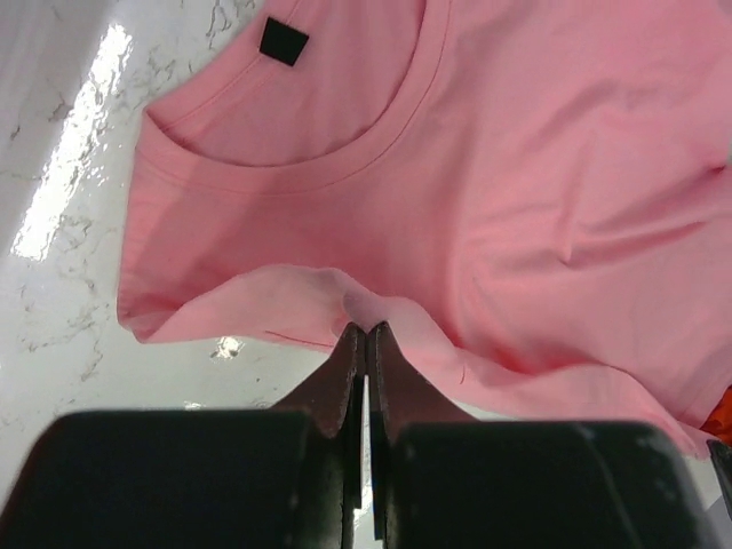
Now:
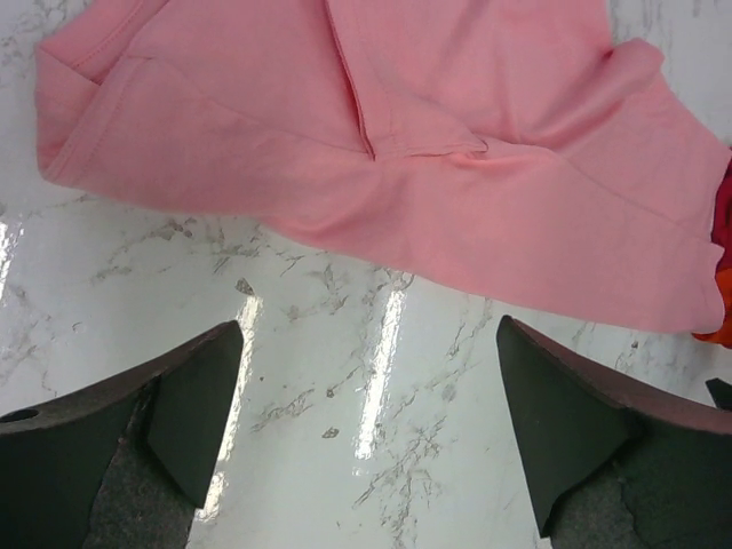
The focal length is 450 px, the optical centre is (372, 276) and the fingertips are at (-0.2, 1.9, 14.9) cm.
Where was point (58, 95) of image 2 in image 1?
[148, 156]
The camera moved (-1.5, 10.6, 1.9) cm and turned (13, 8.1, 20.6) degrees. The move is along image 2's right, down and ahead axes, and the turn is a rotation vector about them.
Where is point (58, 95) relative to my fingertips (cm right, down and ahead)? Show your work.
In image 1: (148, 156)
Lens distortion: small
With the camera's turn undone = (148, 156) rotated by (-13, -8.1, -20.6) degrees = (55, 357)
Shift in y = 357 - 95 = 262 px
Pixels from centre = 357 - 276 = 81 px
Depth = (focal length * move down - pixels from centre * move ahead) / shift = (450 * 10.6 - 81 * 1.9) / 262 = (4770 - 153.9) / 262 = 4616.1 / 262 = 17.6 cm
Right of the camera: about -12.4 cm
Down from the camera: about -7.2 cm
From the fingertips = (right, down, depth) - fingertips = (-12.4, -7.2, 17.6) - (-0.2, 1.9, 14.9) = (-12.2, -9.1, 2.7) cm
If I closed now, would that point be between the fingertips? no
